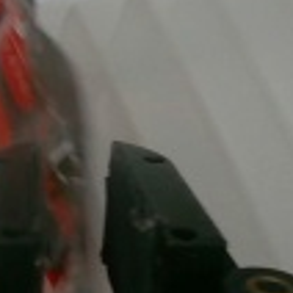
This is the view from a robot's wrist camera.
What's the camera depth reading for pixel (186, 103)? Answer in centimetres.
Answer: 25.7 centimeters
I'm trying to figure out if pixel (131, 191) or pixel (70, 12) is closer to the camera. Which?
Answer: Pixel (131, 191)
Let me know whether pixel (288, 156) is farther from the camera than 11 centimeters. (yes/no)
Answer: Yes
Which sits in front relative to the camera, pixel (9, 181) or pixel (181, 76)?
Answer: Pixel (9, 181)
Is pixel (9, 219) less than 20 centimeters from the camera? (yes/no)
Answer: Yes
